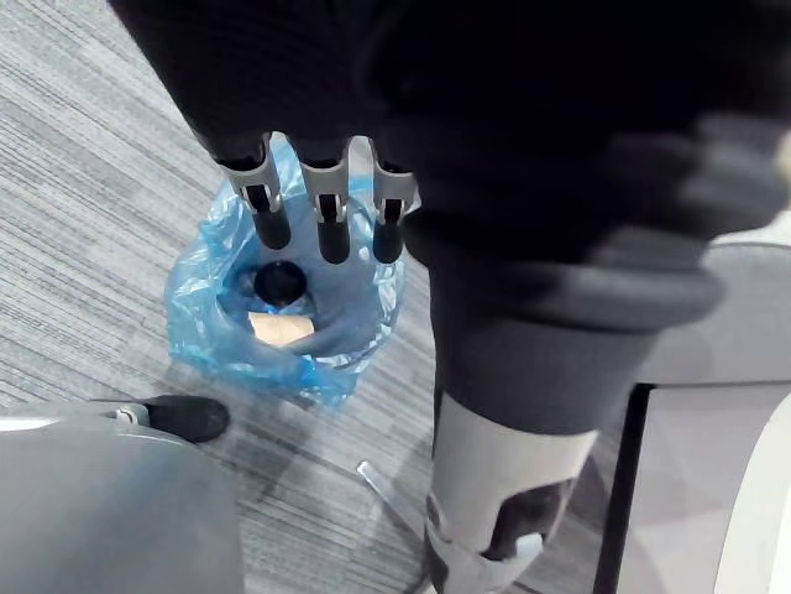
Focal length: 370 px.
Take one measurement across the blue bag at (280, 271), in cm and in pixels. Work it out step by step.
Real span ≈ 21.3 cm
Edge pixels: (198, 238), (394, 317)
Apparent span = √((394 - 198)² + (317 - 238)²) = 211 px
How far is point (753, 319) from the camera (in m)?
0.501
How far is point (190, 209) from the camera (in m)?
0.566
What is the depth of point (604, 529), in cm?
86.1
